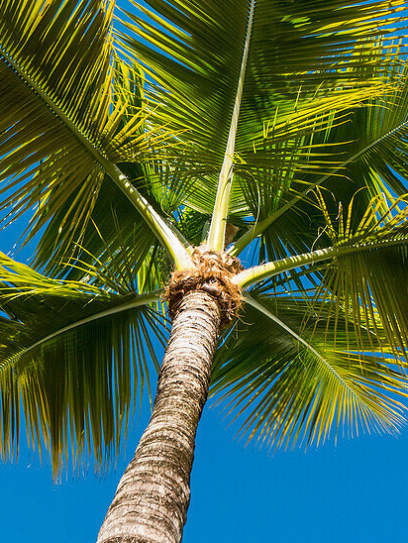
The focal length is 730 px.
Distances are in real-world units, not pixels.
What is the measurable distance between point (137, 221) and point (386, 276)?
1.99m

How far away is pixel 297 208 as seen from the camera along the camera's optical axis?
6.12 m

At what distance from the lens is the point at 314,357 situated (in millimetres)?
6190

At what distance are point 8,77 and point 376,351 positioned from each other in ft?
11.1

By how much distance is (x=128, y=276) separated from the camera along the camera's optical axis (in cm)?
565

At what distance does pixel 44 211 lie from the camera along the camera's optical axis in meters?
5.37

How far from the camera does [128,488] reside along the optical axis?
338 centimetres

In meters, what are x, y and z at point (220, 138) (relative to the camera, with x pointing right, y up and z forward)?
(0.12, 0.99, 5.32)

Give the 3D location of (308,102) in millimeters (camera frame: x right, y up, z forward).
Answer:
(746, 1204, 5063)

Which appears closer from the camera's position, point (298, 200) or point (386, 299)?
point (386, 299)

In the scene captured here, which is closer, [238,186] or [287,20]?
[287,20]

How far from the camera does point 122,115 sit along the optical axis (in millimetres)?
4992

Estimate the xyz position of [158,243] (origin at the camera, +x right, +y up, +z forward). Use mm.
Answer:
(-351, 227, 5720)

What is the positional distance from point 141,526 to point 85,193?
275 centimetres

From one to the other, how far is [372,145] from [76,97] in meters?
2.55

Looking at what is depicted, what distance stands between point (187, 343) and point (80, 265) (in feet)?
6.91

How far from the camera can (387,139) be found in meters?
5.98

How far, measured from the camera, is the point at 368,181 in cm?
617

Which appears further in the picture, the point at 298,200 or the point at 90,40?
the point at 298,200

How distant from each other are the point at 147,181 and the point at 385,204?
1.84 m

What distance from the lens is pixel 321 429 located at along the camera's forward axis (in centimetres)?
659
